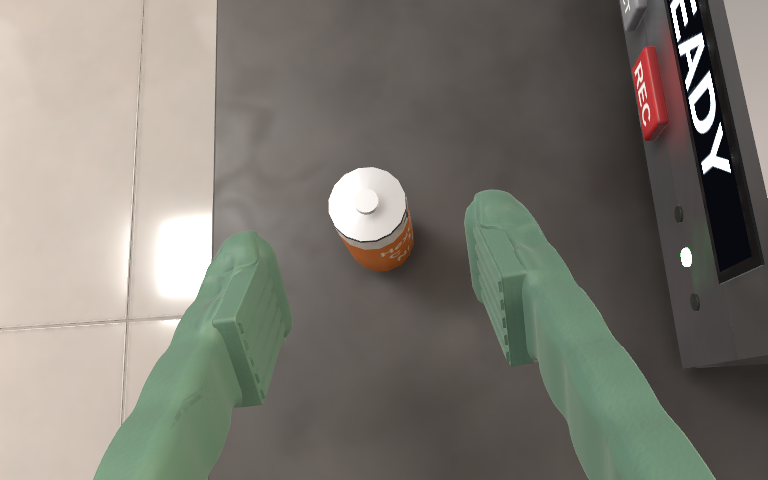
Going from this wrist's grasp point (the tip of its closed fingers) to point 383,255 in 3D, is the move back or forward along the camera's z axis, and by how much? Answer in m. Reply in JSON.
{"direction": "forward", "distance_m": 0.046}

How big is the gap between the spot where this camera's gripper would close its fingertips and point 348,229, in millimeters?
32

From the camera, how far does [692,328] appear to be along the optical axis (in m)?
0.210

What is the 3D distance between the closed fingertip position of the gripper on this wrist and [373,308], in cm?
7.1

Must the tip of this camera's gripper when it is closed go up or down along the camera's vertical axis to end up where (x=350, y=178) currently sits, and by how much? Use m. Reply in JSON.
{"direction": "up", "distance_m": 0.028}

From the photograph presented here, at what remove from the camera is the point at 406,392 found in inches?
9.28

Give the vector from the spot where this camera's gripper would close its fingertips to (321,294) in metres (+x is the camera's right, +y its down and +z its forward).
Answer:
(-0.022, 0.014, 0.072)

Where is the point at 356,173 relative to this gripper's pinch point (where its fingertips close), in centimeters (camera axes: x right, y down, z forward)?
(-0.7, -3.0, 3.3)

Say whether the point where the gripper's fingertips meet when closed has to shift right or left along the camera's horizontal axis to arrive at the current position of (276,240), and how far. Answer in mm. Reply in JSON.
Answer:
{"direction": "left", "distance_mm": 41}

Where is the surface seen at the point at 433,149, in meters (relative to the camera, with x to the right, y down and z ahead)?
(0.020, -0.037, 0.260)

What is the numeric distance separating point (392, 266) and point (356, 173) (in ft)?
0.159

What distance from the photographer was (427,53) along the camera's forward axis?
27.1 centimetres

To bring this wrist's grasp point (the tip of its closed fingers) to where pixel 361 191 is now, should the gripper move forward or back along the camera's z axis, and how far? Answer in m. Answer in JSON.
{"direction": "forward", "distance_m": 0.028}

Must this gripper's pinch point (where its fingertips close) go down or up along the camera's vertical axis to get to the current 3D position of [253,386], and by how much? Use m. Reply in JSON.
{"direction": "down", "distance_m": 0.027}

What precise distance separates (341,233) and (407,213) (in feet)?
0.075

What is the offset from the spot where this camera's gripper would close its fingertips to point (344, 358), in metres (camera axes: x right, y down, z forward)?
(-0.013, 0.038, 0.065)

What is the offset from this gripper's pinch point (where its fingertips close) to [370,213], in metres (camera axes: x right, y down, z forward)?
(-0.002, -0.016, 0.028)

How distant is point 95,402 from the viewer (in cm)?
106.0

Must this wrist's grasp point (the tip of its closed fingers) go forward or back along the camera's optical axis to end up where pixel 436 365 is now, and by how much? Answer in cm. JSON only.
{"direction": "forward", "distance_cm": 6.1}

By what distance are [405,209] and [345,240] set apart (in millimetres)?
24
